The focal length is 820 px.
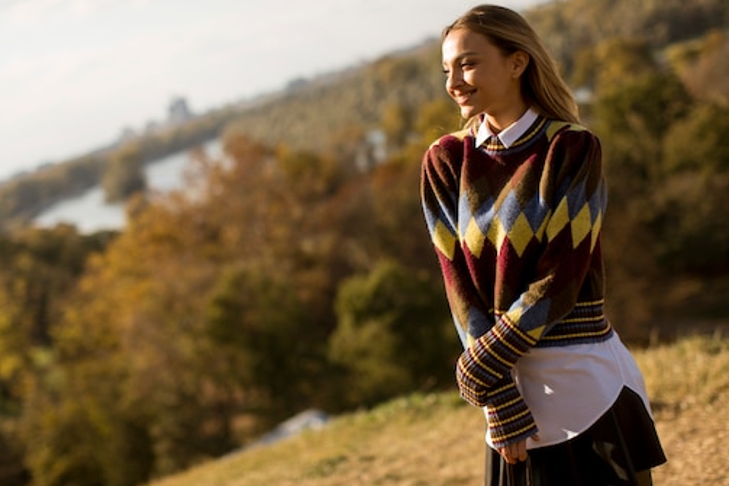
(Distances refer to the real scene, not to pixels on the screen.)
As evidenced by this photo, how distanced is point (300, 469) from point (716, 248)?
3363cm

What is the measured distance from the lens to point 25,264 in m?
55.1

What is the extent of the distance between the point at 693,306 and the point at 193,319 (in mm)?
22647

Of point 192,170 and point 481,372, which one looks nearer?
point 481,372

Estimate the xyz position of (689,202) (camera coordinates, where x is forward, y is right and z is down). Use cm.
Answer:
(3781, 1471, -184)

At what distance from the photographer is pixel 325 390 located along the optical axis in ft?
95.2

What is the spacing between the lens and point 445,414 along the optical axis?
10.2 m

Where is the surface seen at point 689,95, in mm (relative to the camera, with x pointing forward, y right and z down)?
(45812, 17812, -8118)

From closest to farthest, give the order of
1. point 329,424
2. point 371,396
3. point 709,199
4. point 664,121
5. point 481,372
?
point 481,372 → point 329,424 → point 371,396 → point 709,199 → point 664,121

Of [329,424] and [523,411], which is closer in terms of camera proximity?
[523,411]

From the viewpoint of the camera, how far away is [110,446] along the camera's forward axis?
28.2 m

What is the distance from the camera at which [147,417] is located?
93.3ft

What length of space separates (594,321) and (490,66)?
0.98m

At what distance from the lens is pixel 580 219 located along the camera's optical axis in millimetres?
2848

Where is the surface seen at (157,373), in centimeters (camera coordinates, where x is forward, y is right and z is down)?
(2871, -730, 459)

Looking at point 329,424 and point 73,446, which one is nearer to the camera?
point 329,424

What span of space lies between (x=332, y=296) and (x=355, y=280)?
8.23 m

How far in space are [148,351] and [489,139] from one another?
2830cm

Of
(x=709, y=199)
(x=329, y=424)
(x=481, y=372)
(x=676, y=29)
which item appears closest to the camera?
(x=481, y=372)

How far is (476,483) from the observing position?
6884 mm

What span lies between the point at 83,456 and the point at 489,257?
28.7 m

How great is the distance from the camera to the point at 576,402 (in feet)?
9.49

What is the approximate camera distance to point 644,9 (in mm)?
76342
